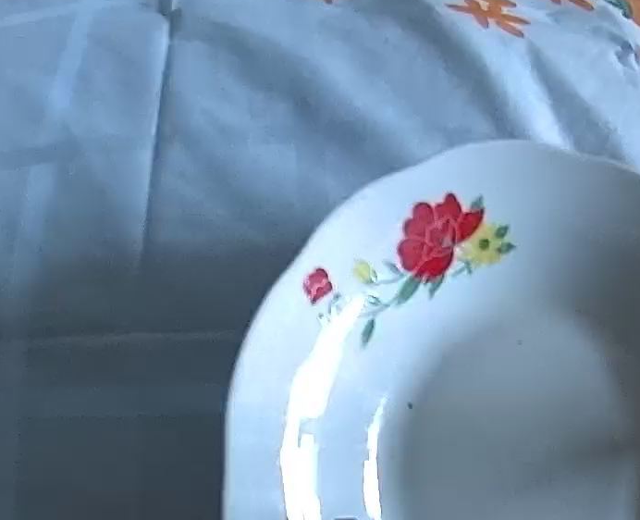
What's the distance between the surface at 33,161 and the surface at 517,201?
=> 18 cm
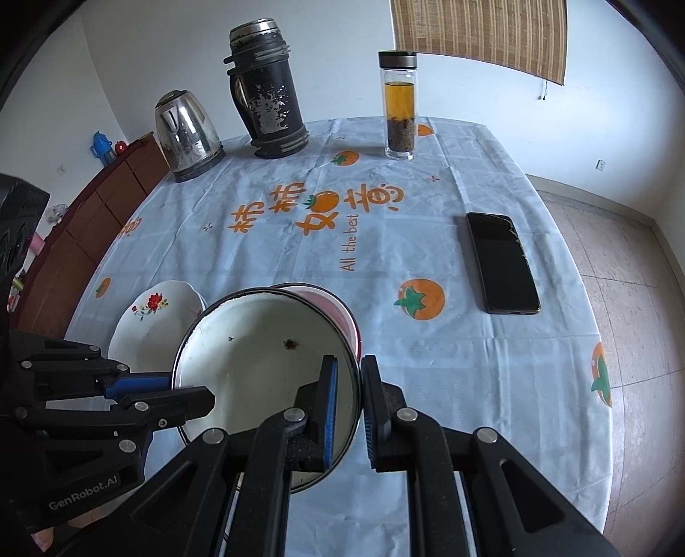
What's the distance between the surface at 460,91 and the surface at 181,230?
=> 178 cm
